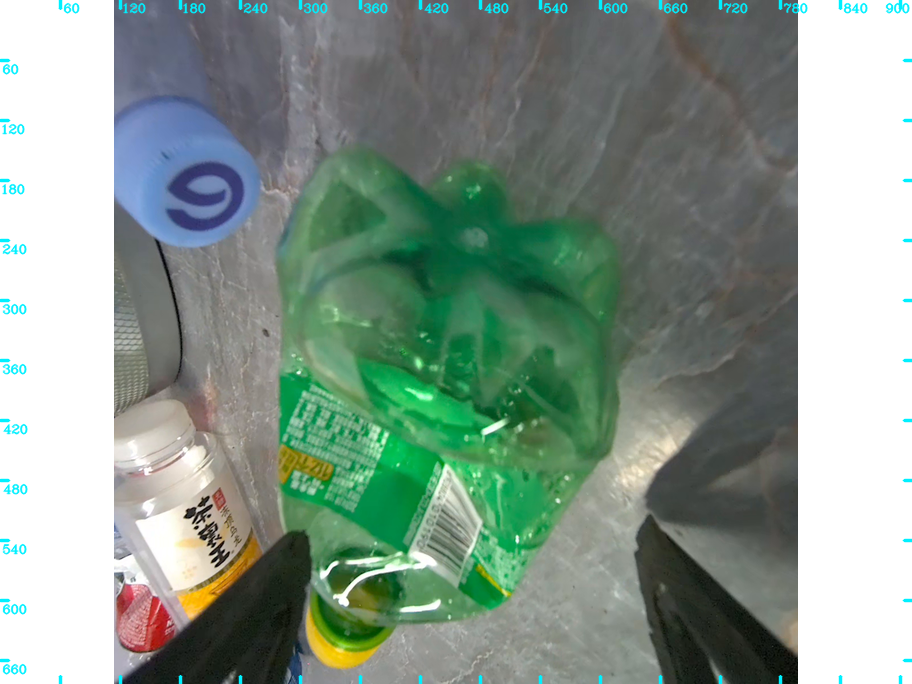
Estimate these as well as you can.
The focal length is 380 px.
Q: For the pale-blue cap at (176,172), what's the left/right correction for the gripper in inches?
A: 2.8 inches to the left or so.
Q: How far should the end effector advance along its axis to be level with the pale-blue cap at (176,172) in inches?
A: 1.4 inches forward.
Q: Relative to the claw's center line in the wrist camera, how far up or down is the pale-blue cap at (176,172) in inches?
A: 3.1 inches up relative to the gripper axis.
